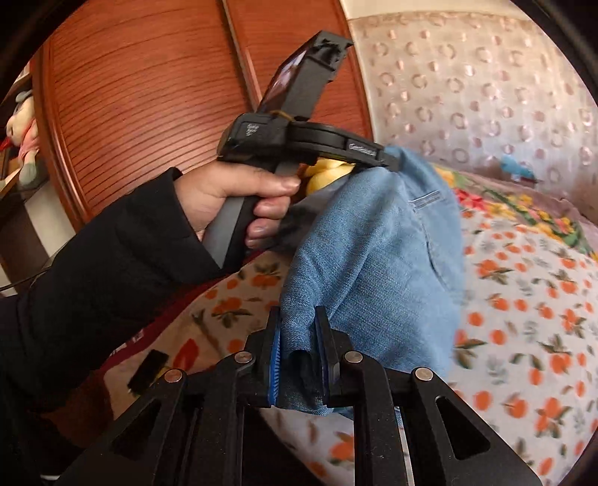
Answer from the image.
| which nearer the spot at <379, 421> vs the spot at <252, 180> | The spot at <379, 421> |
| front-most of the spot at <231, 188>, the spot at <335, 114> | The spot at <231, 188> |
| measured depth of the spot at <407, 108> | 1.523 m |
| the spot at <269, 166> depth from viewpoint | 0.150 m |
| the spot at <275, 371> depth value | 0.082 m |
